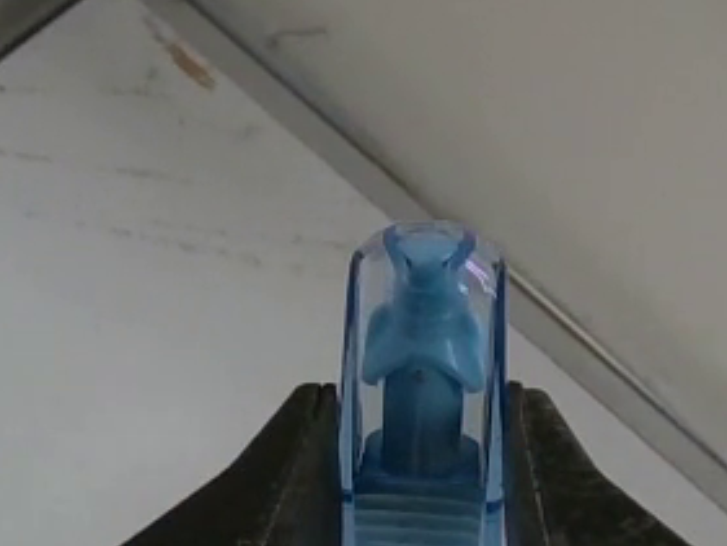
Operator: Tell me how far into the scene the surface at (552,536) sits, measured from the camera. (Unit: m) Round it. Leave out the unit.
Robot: 0.09
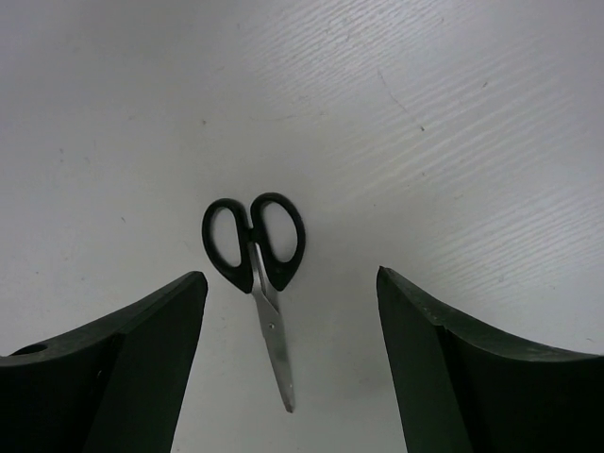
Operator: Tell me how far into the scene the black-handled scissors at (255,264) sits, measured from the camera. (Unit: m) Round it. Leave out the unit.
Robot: 0.23
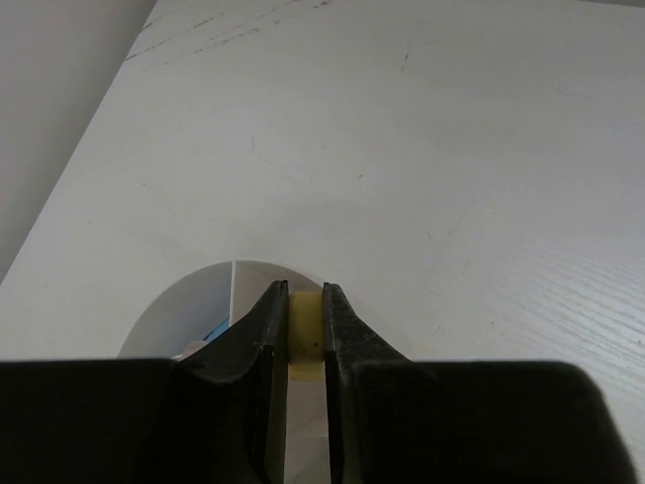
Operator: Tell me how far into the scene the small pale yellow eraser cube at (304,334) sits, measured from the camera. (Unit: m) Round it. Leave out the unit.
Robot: 0.12
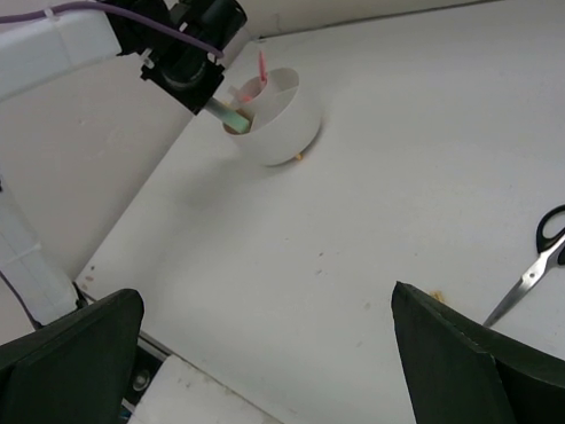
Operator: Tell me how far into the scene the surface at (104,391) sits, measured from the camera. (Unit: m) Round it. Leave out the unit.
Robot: 0.12
